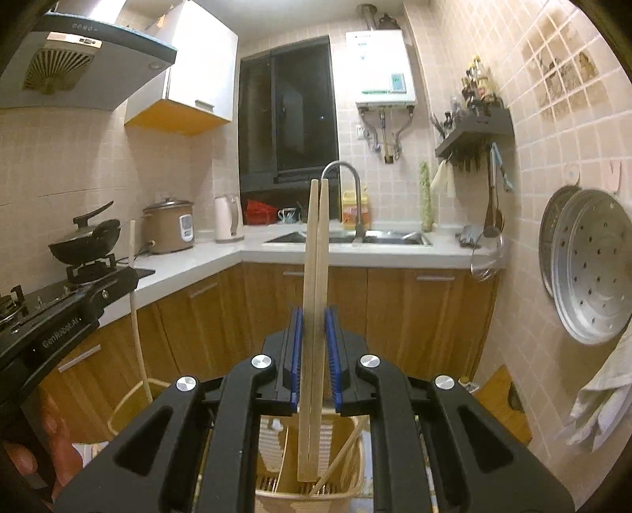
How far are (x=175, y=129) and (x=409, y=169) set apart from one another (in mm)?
1396

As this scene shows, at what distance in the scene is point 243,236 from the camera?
1.258 meters

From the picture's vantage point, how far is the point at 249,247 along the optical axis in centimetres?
103.9

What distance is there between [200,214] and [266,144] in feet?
2.140

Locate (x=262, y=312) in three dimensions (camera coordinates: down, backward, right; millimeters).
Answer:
(248, -1050, -237)

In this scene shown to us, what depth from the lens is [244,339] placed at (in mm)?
1047

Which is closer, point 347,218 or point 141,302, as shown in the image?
point 141,302

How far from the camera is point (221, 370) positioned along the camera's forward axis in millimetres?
870

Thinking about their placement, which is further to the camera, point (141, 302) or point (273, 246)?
point (273, 246)

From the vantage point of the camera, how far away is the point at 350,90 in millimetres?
1233

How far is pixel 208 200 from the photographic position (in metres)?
1.379

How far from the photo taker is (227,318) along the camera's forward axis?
933 mm

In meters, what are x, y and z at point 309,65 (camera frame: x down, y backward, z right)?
(-1.328, -1.303, -0.040)

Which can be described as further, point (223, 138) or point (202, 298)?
point (223, 138)

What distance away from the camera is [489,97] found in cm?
52.6

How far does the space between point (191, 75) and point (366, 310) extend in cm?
136.1

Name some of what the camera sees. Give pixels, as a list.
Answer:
- towel (604, 395)
- basket (312, 493)

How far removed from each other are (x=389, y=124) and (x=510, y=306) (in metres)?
1.117
